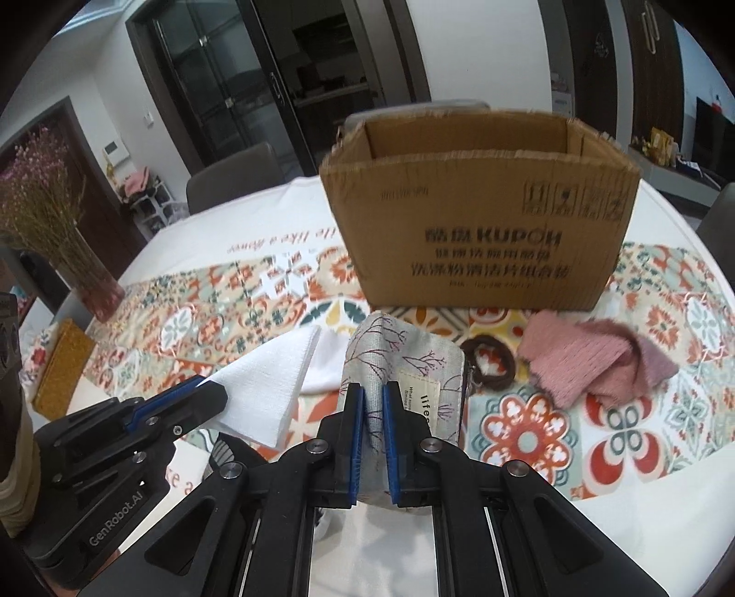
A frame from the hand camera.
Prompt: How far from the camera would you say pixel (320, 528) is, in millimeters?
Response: Approximately 166 mm.

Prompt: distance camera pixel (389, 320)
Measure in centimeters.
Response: Approximately 14.0 cm.

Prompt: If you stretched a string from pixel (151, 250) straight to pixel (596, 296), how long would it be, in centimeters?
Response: Approximately 105.4 cm.

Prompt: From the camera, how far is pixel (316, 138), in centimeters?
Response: Approximately 294.6 cm.

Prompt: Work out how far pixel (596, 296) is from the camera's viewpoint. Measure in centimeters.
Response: Approximately 19.9 cm.

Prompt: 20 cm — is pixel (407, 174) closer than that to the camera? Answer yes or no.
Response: Yes.

